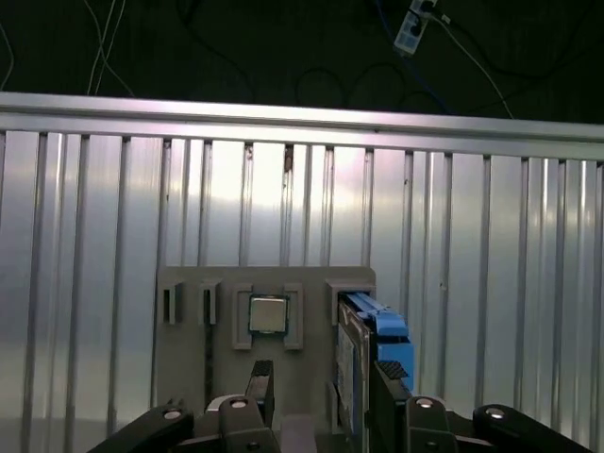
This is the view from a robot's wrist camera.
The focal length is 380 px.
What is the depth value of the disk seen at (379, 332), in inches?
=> 8.0 inches
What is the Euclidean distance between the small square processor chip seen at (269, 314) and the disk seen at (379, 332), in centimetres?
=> 15.7 centimetres
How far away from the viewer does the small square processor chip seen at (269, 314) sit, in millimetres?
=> 343 millimetres
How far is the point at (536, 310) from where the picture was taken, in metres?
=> 0.372 metres
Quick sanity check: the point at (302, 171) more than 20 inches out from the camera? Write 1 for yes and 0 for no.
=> 0
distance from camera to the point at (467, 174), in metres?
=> 0.374 metres
